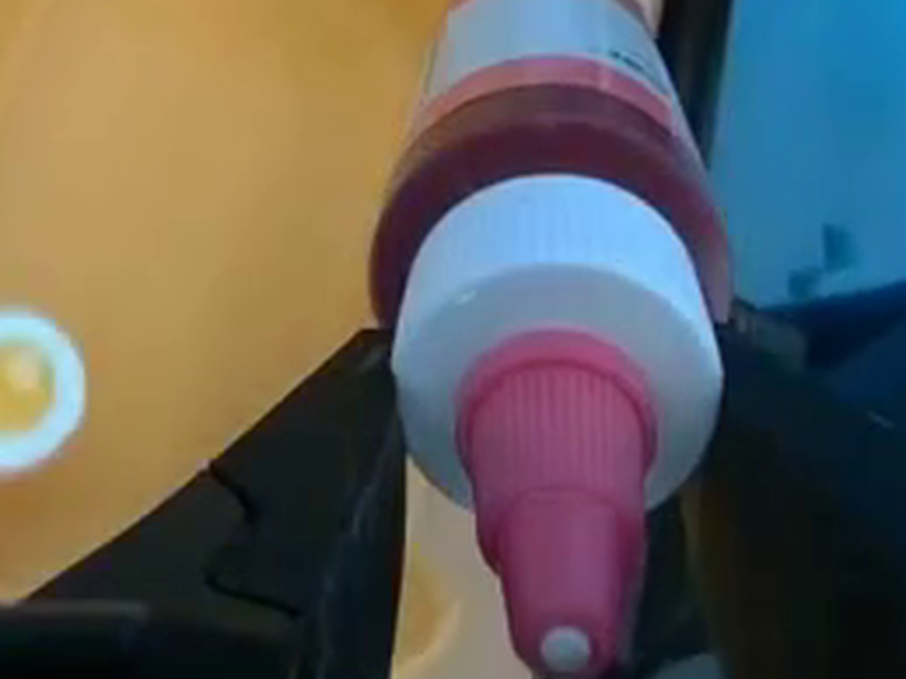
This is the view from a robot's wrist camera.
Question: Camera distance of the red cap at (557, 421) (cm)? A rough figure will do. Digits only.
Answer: 8

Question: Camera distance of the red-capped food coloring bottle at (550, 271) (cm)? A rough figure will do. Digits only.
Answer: 9

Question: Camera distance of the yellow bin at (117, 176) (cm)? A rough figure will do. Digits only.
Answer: 31

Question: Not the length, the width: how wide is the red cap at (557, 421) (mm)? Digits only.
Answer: 12

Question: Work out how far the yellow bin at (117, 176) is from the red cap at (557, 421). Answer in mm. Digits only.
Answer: 248

